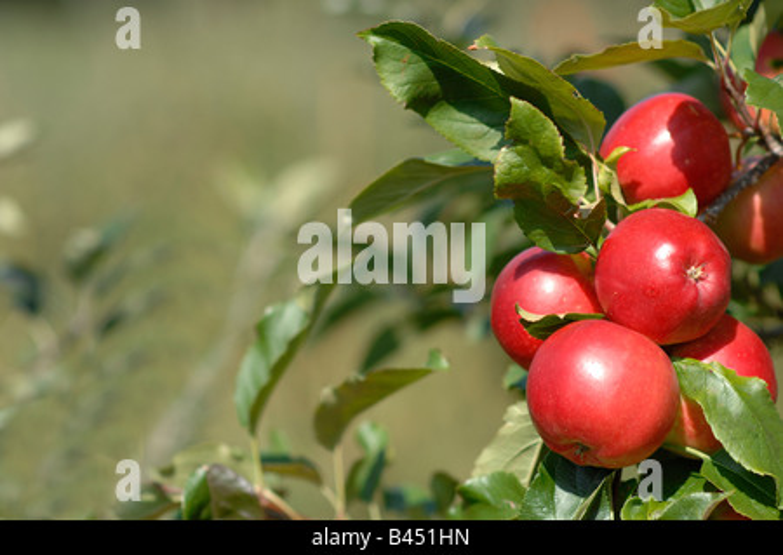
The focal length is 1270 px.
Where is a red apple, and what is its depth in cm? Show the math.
Location: (602, 394)
Edges: (535, 357), (667, 430)
Span in pixels = √((667 − 535)² + (430 − 357)²) = 151 px
Physical span ≈ 6.9 cm
Distance = focal length × physical span / span in pixels = 1270 × 6.9 / 151 = 58.0 cm
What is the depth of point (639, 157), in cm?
64.4
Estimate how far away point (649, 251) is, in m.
0.586
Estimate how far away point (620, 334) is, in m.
0.588
